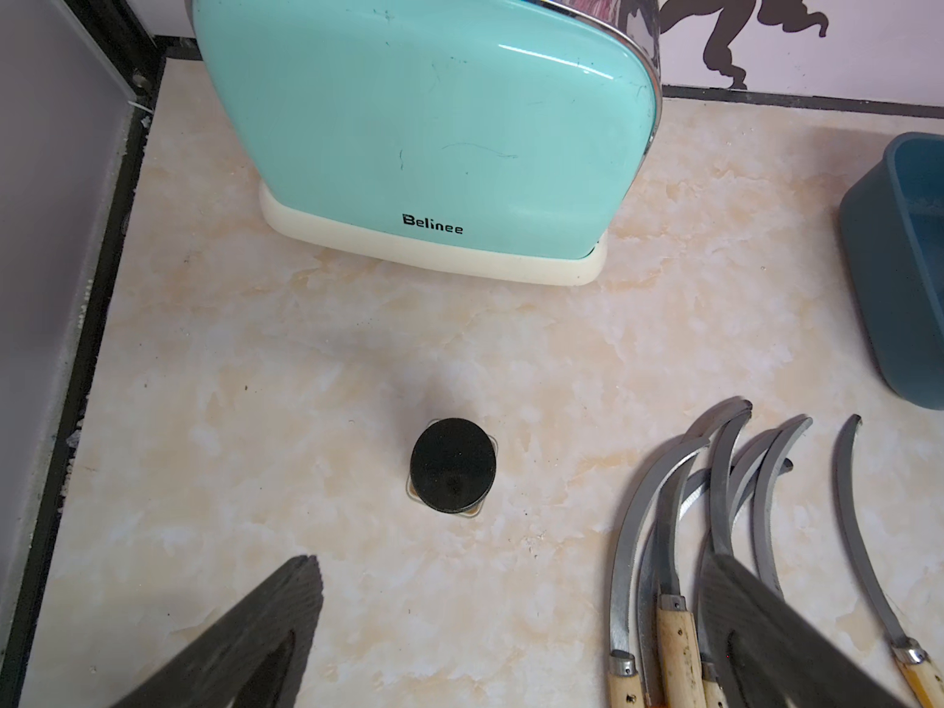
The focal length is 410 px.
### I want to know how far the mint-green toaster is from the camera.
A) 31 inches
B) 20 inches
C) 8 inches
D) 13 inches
C)

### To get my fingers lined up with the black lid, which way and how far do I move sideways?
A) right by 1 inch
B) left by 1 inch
B)

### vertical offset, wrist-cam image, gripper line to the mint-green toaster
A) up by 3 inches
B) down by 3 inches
A)

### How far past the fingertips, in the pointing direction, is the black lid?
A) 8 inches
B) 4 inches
B)

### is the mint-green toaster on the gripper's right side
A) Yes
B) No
B)

